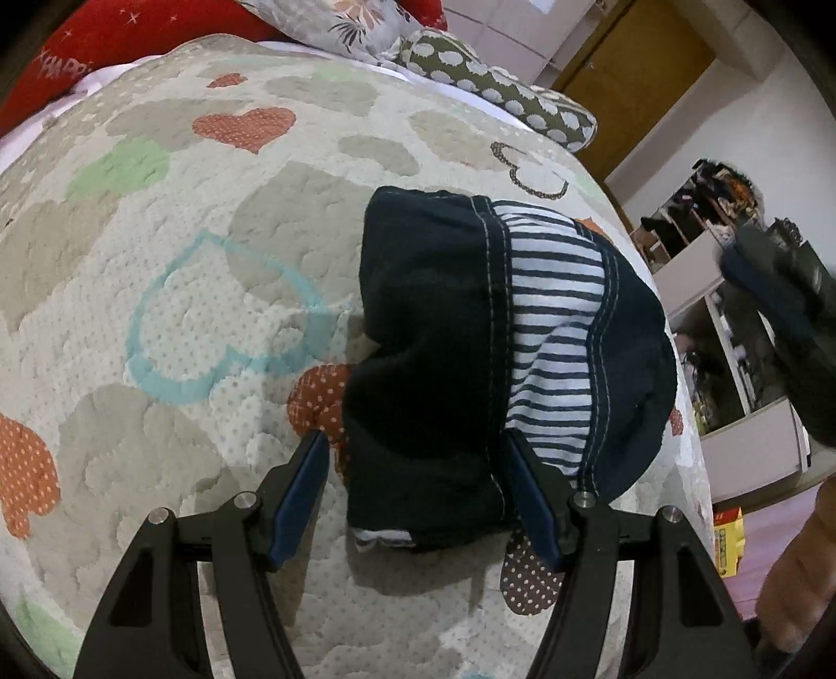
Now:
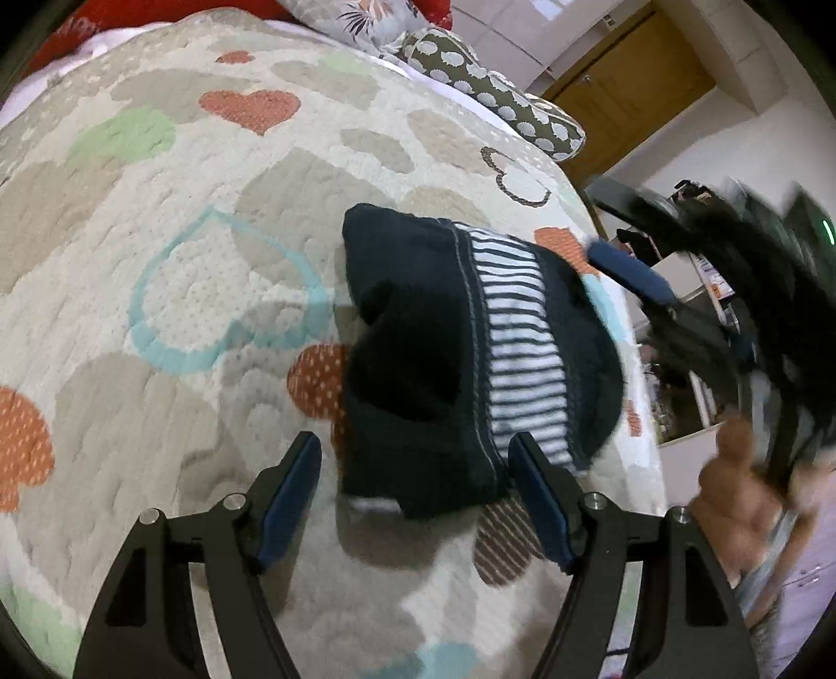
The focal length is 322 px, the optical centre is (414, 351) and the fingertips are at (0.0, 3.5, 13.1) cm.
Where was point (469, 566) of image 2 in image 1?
[496, 595]
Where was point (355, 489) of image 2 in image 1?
[361, 522]
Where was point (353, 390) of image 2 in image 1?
[359, 413]
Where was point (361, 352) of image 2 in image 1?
[367, 369]
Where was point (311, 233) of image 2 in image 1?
[309, 247]
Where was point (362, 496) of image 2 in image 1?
[369, 530]
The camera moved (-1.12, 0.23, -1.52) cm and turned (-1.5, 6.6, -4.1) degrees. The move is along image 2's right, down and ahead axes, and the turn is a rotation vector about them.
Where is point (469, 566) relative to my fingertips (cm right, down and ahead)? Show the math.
Same point in image 1: (496, 595)
Lens distortion: too large to triangulate
Depth by eye: about 13.0 cm
Right of the camera: about 2.7 cm
Down from the camera: about 10.6 cm
Offset = (right, down, depth) - fingertips = (2.7, 10.6, 13.0) - (0.0, 3.5, 13.1) = (2.7, 7.1, -0.1) cm
If I closed now, would that point be between the fingertips? no
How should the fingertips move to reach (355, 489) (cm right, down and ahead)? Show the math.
Same point in image 1: (361, 522)
Lens distortion: large, but it has little effect on this depth
Without the rotation = (361, 522) rotated by (1.5, -6.6, 4.1) degrees = (311, 510)
Shift in x = 311 - 355 = -44 px
Pixels from centre = 311 - 414 = -103 px
Depth = (focal length * move right - pixels from centre * move ahead) / shift = (322 * (-1.12) - (-103) * (-1.52)) / (-44) = (-360.64 - 156.56) / (-44) = -517.2 / (-44) = 11.8 cm
Right of the camera: about -2.4 cm
Down from the camera: about 5.5 cm
Offset = (right, down, depth) - fingertips = (-2.4, 5.5, 11.8) - (0.0, 3.5, 13.1) = (-2.4, 2.0, -1.3) cm
If I closed now, would that point be between the fingertips? maybe
